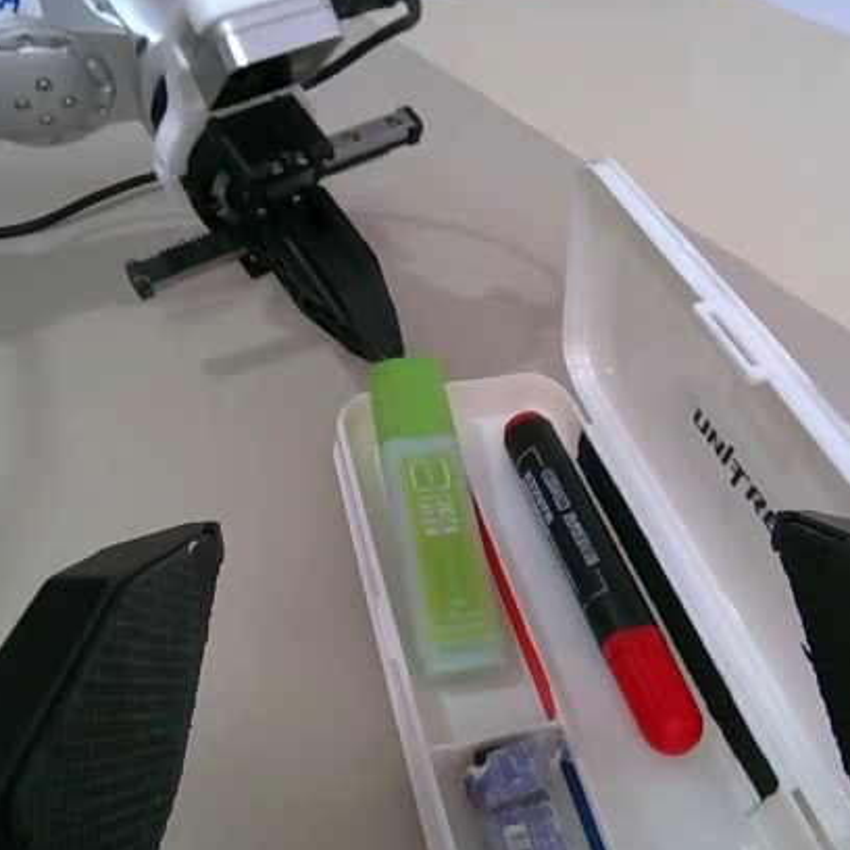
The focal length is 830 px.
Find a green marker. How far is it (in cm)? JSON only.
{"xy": [442, 563], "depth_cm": 24.8}
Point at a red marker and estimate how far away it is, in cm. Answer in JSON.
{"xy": [632, 642], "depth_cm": 23.3}
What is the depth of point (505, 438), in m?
0.296
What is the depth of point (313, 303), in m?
0.290
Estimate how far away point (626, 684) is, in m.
0.230
